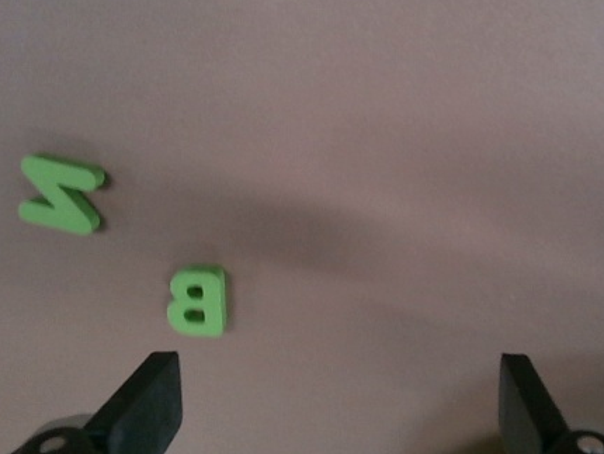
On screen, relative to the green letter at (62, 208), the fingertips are lower.
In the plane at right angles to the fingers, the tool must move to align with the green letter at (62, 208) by 12.1 centimetres to the left and 4.4 centimetres up.
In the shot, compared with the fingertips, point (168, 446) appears lower.
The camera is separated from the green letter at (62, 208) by 22.7 centimetres.
